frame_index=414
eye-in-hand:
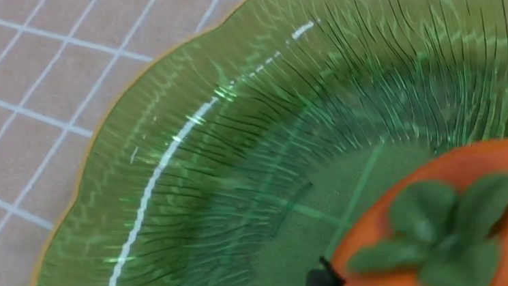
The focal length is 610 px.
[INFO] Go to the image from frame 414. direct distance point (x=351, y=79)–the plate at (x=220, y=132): 0.057 metres
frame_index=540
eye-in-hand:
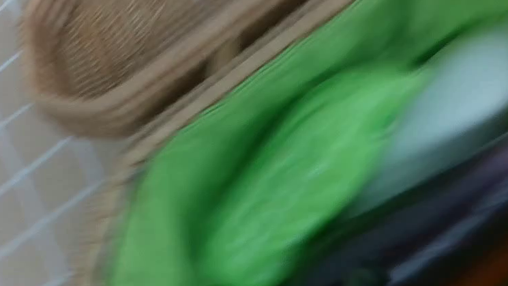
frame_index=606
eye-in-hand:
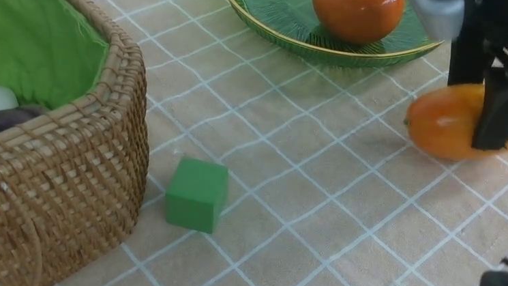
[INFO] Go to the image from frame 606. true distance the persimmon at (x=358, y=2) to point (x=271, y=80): 0.108 metres
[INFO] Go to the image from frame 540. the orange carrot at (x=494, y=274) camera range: 0.227 metres
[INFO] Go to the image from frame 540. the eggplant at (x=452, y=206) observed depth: 0.223 metres
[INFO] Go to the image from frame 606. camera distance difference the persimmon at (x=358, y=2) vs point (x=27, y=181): 0.242 metres
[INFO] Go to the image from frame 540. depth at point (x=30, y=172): 0.434 metres
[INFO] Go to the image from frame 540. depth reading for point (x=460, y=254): 0.223 metres
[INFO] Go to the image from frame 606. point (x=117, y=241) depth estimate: 0.425 metres
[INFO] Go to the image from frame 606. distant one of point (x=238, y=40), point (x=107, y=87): point (x=238, y=40)
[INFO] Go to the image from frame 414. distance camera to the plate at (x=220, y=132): 0.254 metres
